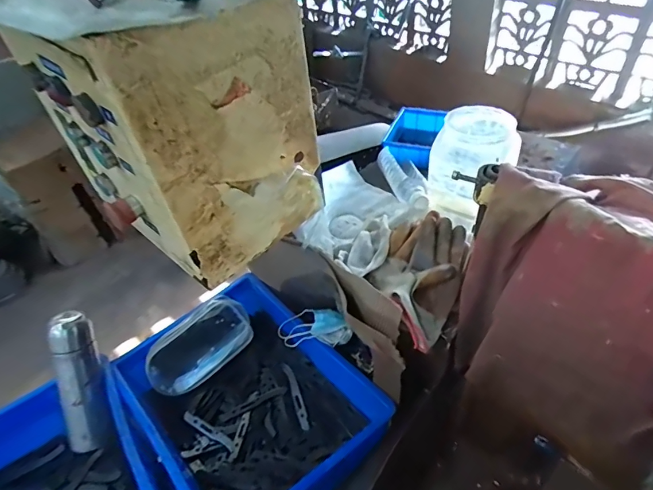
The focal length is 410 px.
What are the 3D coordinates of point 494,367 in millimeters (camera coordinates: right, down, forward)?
(202, 146, 488)

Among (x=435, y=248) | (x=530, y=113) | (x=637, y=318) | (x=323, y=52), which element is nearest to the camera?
(x=637, y=318)

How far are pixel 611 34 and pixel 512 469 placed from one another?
2.067 meters

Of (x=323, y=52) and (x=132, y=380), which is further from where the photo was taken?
(x=323, y=52)

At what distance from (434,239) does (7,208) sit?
6.775ft

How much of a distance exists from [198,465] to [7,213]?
1.847m

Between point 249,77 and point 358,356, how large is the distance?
0.554 meters

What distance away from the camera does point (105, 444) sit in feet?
2.450

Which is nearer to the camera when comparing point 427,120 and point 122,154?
point 122,154

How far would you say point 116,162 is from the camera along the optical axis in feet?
1.475

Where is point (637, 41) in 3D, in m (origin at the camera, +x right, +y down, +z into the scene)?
(1.427, -0.936, 1.735)

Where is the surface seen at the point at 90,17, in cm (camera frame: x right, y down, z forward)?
(-25.5, -24.8, 45.3)

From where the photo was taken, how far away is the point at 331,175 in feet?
2.641

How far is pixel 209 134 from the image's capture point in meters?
0.399

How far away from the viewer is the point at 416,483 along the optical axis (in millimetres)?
610

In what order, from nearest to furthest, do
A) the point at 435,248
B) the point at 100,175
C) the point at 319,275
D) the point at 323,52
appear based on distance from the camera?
the point at 100,175
the point at 435,248
the point at 319,275
the point at 323,52

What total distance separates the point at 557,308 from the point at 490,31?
222.8 centimetres

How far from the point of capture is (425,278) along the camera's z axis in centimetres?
57.3

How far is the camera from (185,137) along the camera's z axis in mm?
386

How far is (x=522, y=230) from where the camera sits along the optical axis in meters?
0.460

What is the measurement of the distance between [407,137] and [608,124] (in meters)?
1.434

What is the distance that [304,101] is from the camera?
0.463 metres
